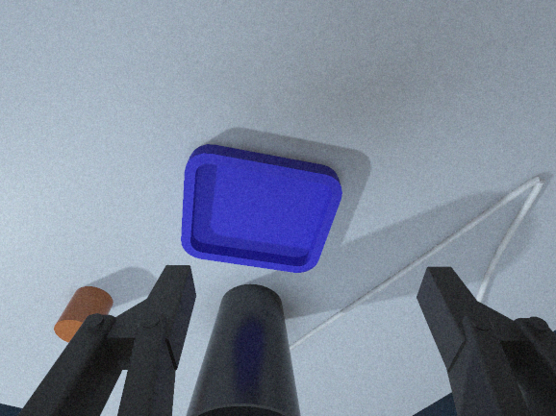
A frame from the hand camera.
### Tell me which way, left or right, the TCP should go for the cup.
left

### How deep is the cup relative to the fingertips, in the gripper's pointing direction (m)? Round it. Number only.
0.03

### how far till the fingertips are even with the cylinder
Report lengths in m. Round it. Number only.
0.09

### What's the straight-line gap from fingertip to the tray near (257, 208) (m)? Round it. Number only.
0.13

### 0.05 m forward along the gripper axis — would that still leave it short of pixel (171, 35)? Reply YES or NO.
YES

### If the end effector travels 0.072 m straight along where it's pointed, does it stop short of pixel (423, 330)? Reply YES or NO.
YES

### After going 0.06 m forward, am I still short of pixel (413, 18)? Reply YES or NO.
YES

